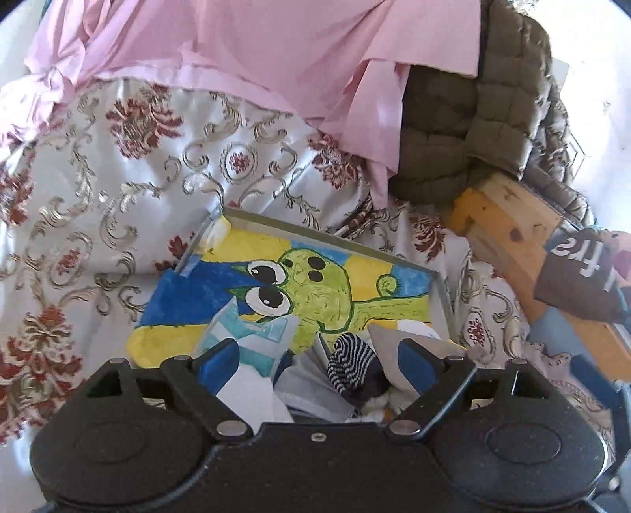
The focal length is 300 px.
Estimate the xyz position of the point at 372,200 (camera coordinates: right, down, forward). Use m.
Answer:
(0.109, -0.149, 0.595)

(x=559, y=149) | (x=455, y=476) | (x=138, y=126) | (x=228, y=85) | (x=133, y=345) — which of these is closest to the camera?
(x=455, y=476)

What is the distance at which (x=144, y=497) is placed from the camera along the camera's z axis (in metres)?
0.034

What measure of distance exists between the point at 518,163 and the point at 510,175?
4.6 cm

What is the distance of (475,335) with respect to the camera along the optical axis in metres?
0.364

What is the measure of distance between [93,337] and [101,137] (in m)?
0.325

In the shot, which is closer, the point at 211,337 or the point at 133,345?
the point at 133,345

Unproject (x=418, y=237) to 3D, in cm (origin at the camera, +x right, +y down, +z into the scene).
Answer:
(19.3, -6.9, 55.1)

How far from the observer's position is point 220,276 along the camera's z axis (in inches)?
14.18

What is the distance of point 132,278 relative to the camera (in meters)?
0.316

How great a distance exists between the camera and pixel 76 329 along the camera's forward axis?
0.232m

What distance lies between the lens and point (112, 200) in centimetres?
32.8

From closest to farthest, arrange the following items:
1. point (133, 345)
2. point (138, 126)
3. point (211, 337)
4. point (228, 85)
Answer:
point (133, 345)
point (211, 337)
point (138, 126)
point (228, 85)

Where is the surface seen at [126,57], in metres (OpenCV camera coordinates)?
(-0.502, -0.559, 0.486)

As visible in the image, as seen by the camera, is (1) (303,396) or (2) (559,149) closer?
(1) (303,396)

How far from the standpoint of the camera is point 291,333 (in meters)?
0.295

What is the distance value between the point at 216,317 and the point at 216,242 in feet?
0.441

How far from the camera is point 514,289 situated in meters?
0.459

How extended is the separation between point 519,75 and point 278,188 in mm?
556

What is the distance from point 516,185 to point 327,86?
0.572m

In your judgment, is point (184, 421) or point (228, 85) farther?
point (228, 85)

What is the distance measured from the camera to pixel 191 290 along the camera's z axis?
12.53 inches

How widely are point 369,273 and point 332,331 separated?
0.400 ft
